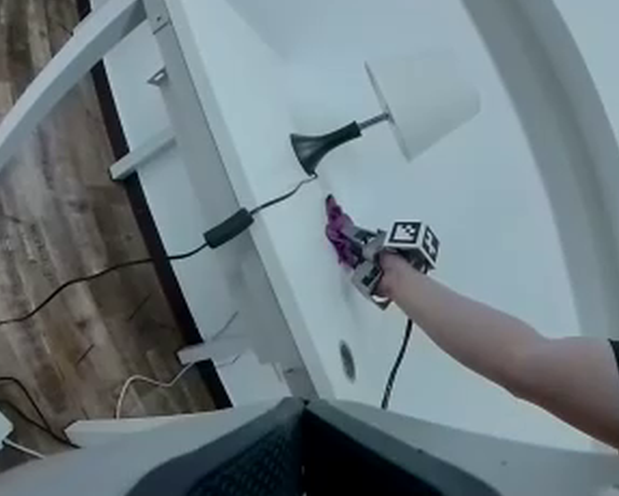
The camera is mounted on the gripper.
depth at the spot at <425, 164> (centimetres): 86
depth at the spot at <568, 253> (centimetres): 78
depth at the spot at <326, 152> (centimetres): 65
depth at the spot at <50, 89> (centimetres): 49
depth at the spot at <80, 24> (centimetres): 102
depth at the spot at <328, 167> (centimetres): 92
